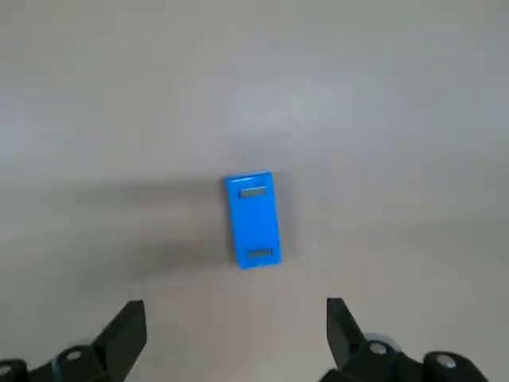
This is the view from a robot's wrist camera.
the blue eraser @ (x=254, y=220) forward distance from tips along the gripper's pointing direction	0.208 metres.
